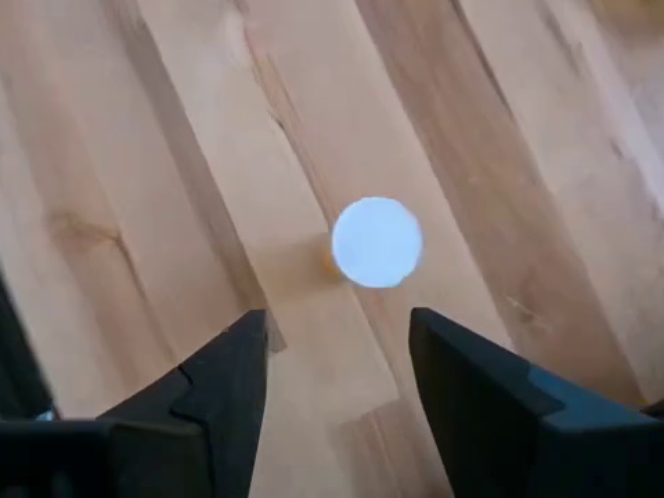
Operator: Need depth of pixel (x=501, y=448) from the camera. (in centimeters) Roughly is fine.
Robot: 7
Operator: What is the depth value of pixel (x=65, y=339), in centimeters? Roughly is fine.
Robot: 18
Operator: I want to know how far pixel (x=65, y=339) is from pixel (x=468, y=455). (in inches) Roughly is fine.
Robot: 7
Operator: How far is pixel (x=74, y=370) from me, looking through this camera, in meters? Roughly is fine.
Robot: 0.18
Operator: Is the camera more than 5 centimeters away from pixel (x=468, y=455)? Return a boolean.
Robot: true
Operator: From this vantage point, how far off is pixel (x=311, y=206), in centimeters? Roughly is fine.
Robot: 19
